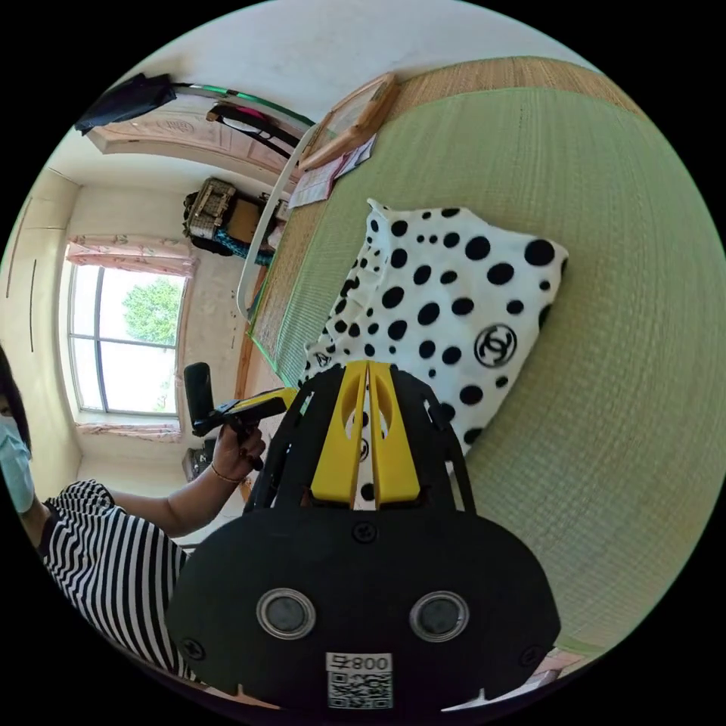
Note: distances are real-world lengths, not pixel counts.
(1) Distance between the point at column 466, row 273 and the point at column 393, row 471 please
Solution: I'd say 23.0 cm.
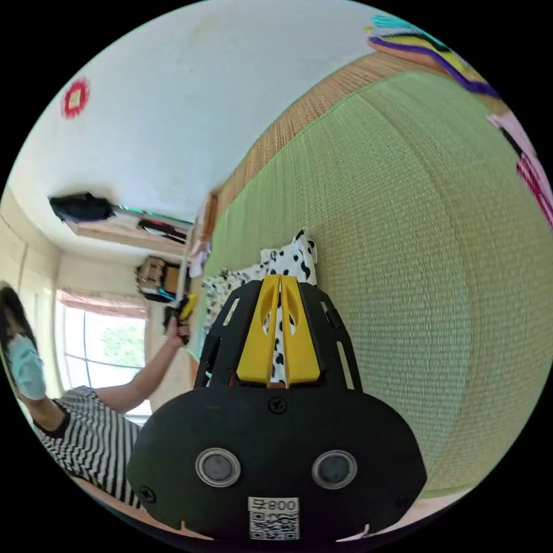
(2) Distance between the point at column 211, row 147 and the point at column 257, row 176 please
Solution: I'd say 41.7 cm.
